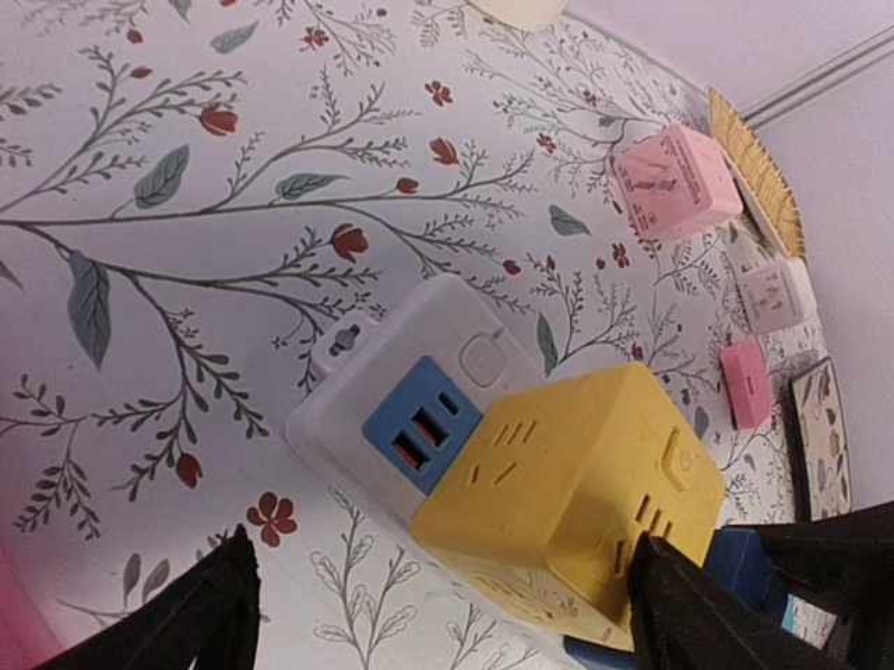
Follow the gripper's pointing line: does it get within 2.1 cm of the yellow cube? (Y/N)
N.

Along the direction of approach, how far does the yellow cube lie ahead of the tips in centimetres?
1.2 cm.

